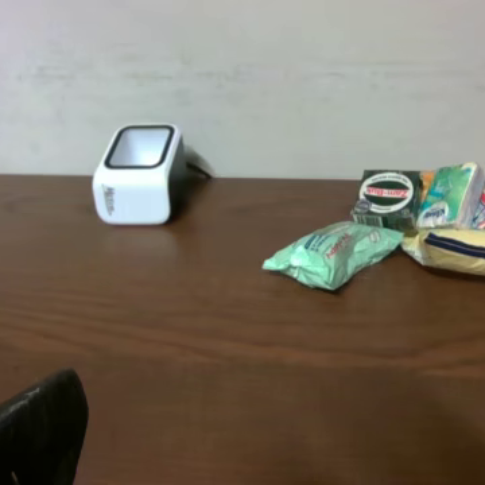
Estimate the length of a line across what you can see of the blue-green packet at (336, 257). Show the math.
Actual size ~ 5.3 cm
Edges: (319, 229), (348, 277)
Size in pixels = sqrt((348 - 319)**2 + (277 - 229)**2) = 56 px
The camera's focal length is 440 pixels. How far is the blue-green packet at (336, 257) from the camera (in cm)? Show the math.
Distance from the camera = focal length * actual size / size in pixels = 440 * 5.3 / 56 = 41.6 cm
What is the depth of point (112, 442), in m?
0.273
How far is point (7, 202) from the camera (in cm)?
58.0
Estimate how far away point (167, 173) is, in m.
0.490
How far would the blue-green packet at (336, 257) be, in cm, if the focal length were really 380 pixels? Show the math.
Distance from the camera = focal length * actual size / size in pixels = 380 * 5.3 / 56 = 36.0 cm
